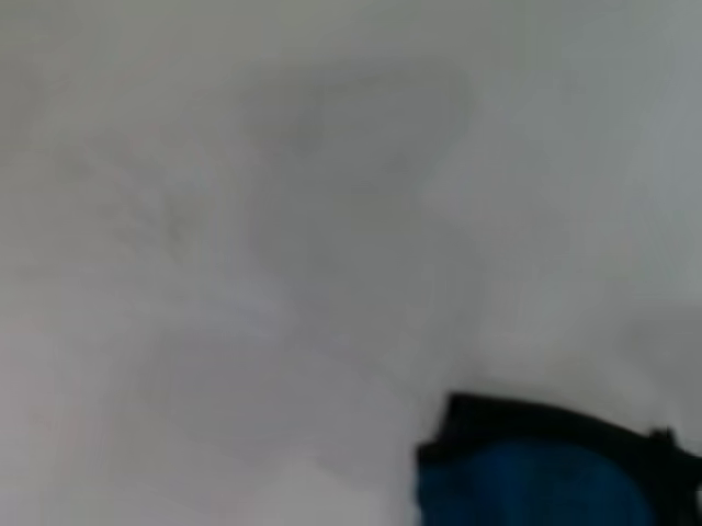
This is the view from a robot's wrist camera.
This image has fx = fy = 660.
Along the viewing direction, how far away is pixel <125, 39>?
324 millimetres
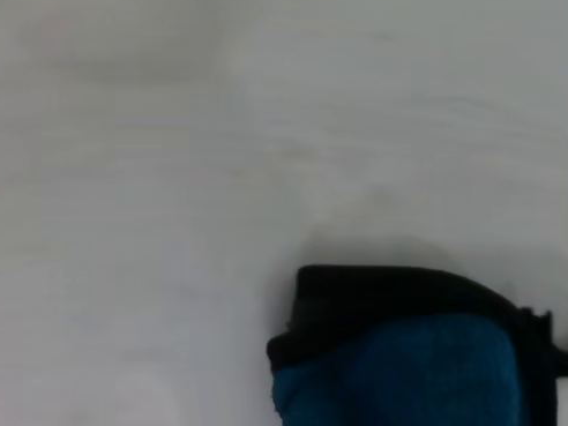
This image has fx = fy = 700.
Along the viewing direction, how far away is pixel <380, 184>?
230 millimetres
